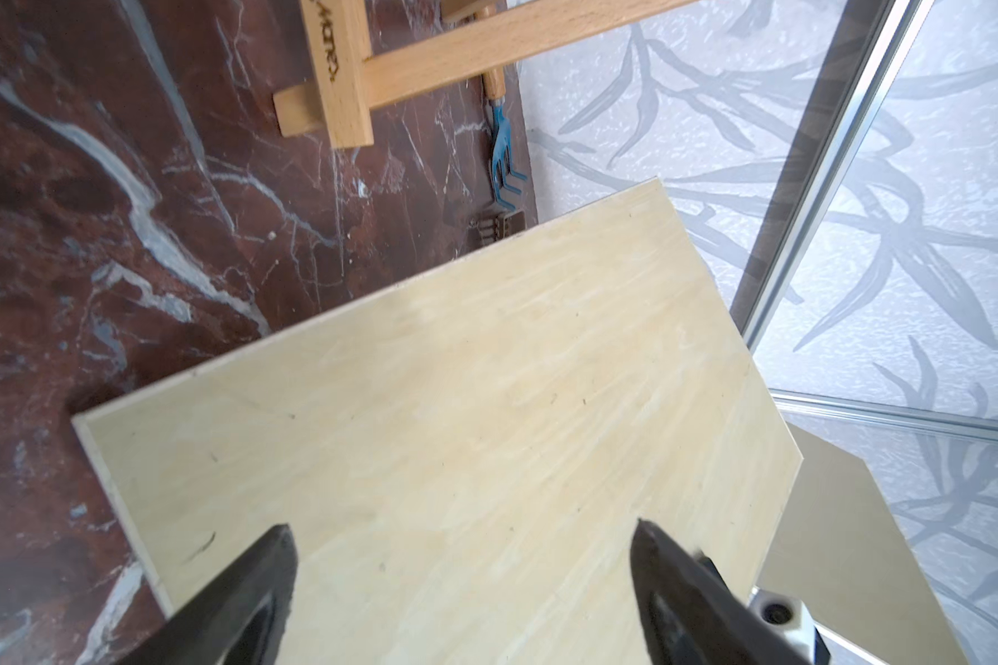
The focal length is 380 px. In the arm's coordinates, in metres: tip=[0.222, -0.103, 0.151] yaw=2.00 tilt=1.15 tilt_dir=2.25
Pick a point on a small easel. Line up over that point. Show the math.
Small easel: at (359, 82)
Where the gripper would land: (190, 440)
Offset right in the picture: about 0.076 m
Offset up in the picture: about 0.131 m
Picture right, in the arm's axes = (cos(yaw), sin(yaw)) = (cos(2.00), sin(2.00)) = (-0.416, 0.909)
Picture up, in the arm's axes = (-sin(yaw), cos(yaw)) = (-0.909, -0.416)
Move = offset right * picture right + offset up * picture up = 0.076 * (-0.416, 0.909) + 0.131 * (-0.909, -0.416) = (-0.151, 0.015) m
Goal = tip + move = (0.222, -0.103) + (-0.151, 0.015) = (0.071, -0.088) m
Distance to move = sqrt((-0.151)^2 + 0.015^2) = 0.152 m
Lined up before the move (within 0.02 m)? 0.152 >= 0.02, so no
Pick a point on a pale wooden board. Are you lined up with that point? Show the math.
Pale wooden board: at (460, 429)
Where the gripper would land: (190, 440)
Offset right in the picture: about 0.089 m
Offset up in the picture: about -0.022 m (measured in the arm's xy plane; from this camera angle, the point appears above the landing spot)
Picture right, in the arm's axes = (cos(yaw), sin(yaw)) = (cos(2.00), sin(2.00)) = (-0.416, 0.909)
Picture up, in the arm's axes = (-sin(yaw), cos(yaw)) = (-0.909, -0.416)
Move = offset right * picture right + offset up * picture up = 0.089 * (-0.416, 0.909) + (-0.022) * (-0.909, -0.416) = (-0.017, 0.090) m
Goal = tip + move = (0.222, -0.103) + (-0.017, 0.090) = (0.205, -0.013) m
Distance to move = sqrt((-0.017)^2 + 0.090^2) = 0.092 m
Lined up (within 0.02 m)? 0.092 >= 0.02, so no
